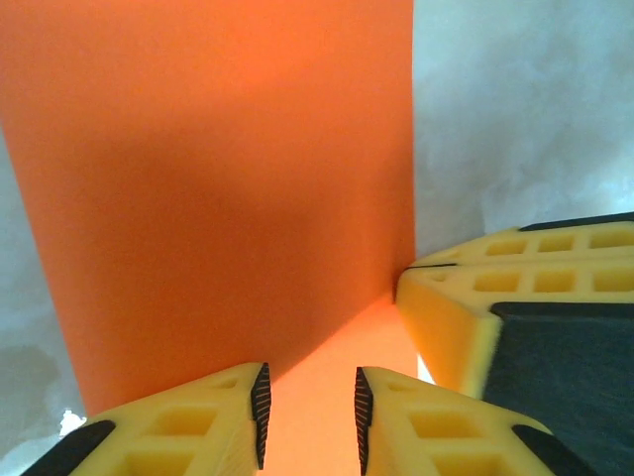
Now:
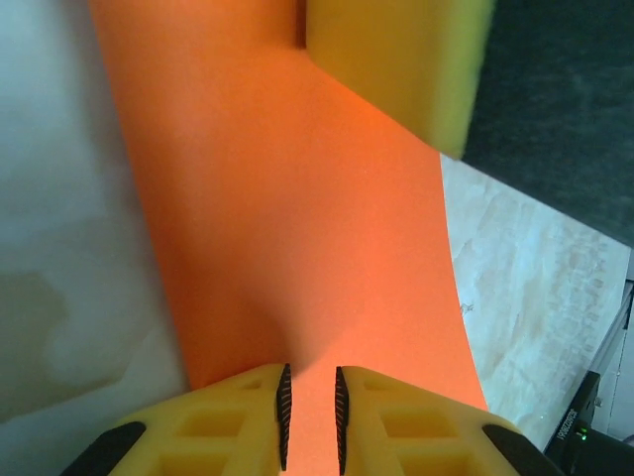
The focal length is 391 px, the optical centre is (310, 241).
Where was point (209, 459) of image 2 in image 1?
on the gripper
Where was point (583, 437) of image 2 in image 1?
out of view
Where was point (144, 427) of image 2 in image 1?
on the gripper
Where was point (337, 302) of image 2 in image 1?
[312, 361]
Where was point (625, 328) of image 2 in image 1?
out of view
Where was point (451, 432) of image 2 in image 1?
on the gripper
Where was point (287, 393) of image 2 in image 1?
on the gripper
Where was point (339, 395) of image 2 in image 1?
on the gripper
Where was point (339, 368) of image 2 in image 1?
on the gripper
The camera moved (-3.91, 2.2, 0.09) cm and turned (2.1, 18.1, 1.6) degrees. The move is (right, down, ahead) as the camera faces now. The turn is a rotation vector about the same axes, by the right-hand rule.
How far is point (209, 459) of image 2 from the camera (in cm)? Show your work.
In image 1: it moves with the camera, so can't triangulate
Depth ~ 5.9 cm
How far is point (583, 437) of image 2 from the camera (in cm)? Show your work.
In image 1: out of view, so can't triangulate
Depth ~ 36.0 cm
